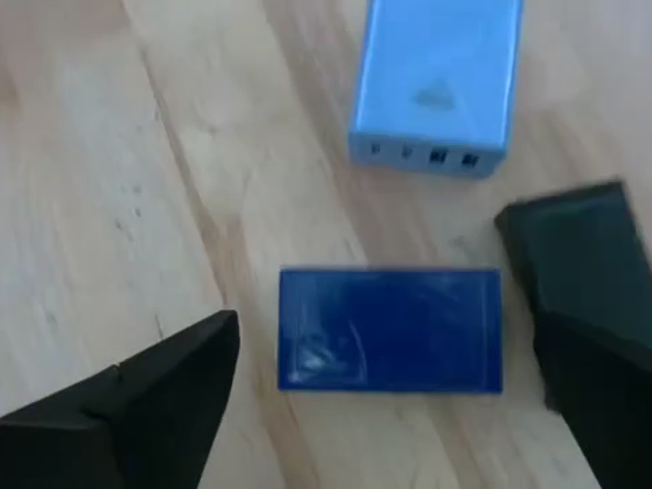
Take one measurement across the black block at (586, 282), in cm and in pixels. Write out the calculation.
True size ≈ 3.4 cm
Edges: (530, 302), (648, 262)
Apparent size = √((648 − 530)² + (302 − 262)²) = 125 px
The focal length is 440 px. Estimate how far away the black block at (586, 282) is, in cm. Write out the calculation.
Distance = focal length × true size / apparent size = 440 × 3.4 / 125 = 12.0 cm
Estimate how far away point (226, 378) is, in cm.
9.7
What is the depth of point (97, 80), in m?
0.162
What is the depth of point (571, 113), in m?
0.149
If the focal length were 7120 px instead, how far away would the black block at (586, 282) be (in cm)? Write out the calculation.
Distance = focal length × true size / apparent size = 7120 × 3.4 / 125 = 193.7 cm
